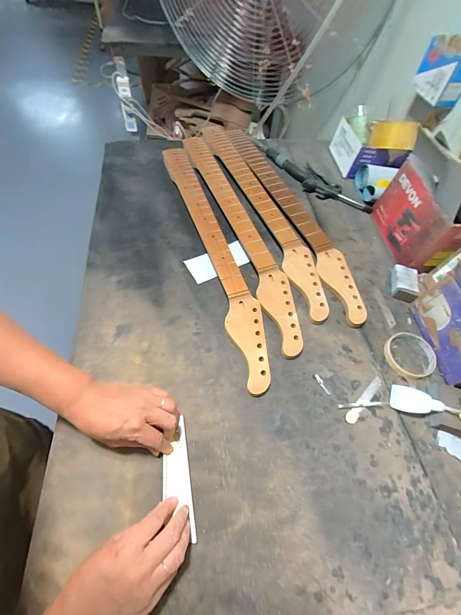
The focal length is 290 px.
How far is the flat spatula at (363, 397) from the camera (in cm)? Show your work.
Edges: (379, 377), (347, 423)
True size across the line of sight ≈ 9.3 cm
Size in pixels = √((379 − 347)² + (423 − 377)²) = 56 px
Distance from the camera = focal length × true size ÷ size in pixels = 290 × 9.3 ÷ 56 = 48.2 cm
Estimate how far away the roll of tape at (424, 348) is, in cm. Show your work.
Edges: (384, 356), (435, 356)
True size across the line of sight ≈ 9.4 cm
Size in pixels = 435 − 384 = 51 px
Distance from the camera = focal length × true size ÷ size in pixels = 290 × 9.4 ÷ 51 = 53.5 cm
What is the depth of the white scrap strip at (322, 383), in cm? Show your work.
Edges: (315, 373), (329, 395)
True size across the line of sight ≈ 4.4 cm
Size in pixels = √((329 − 315)² + (395 − 373)²) = 26 px
Distance from the camera = focal length × true size ÷ size in pixels = 290 × 4.4 ÷ 26 = 49.1 cm
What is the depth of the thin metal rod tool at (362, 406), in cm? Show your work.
Edges: (337, 406), (388, 403)
True size across the line of sight ≈ 8.3 cm
Size in pixels = √((388 − 337)² + (406 − 403)²) = 51 px
Distance from the camera = focal length × true size ÷ size in pixels = 290 × 8.3 ÷ 51 = 47.2 cm
